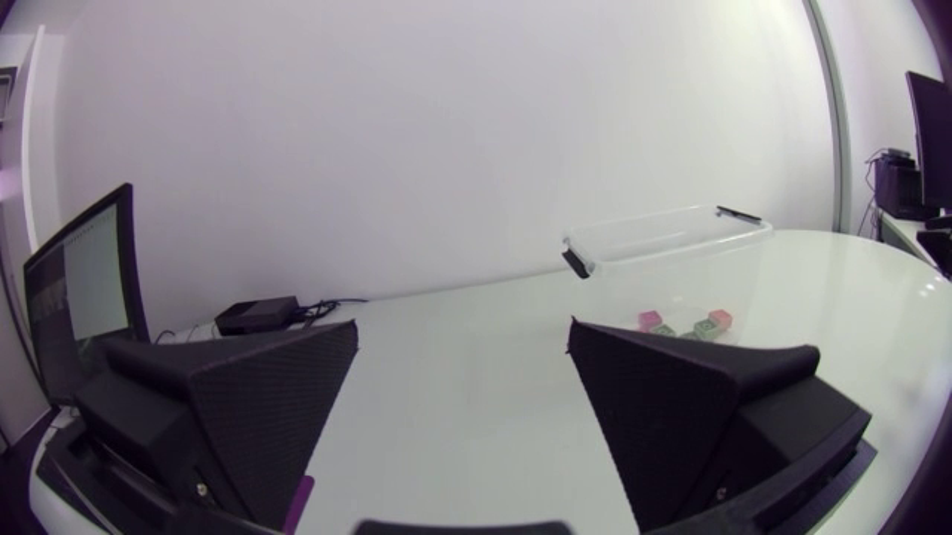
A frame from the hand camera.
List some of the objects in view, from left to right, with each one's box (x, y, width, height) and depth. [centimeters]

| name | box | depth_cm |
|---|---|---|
| black power adapter box | [214, 296, 85, 40] | 71.3 |
| clear plastic container | [564, 207, 210, 136] | 31.7 |
| pink cube | [638, 311, 25, 20] | 35.3 |
| green cube | [695, 320, 28, 22] | 35.4 |

